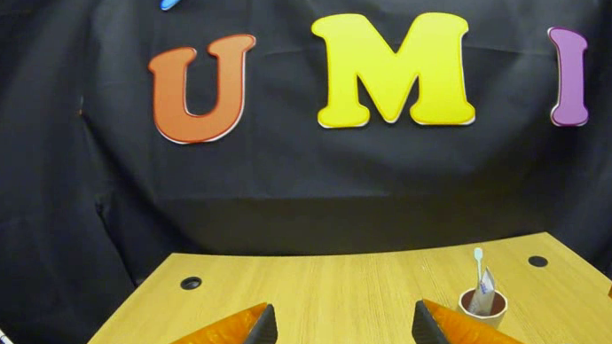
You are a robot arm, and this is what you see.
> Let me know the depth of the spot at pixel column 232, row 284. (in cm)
Roughly 45.4 centimetres.
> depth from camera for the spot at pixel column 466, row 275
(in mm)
Roughly 390 millimetres.
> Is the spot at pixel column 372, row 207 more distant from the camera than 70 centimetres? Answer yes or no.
No.
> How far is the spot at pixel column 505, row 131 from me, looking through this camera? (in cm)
Roughly 34.4 centimetres.
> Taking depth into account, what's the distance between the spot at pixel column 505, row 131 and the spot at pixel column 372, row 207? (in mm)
Roughly 244 millimetres.
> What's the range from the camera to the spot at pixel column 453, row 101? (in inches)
Roughly 13.7 inches.
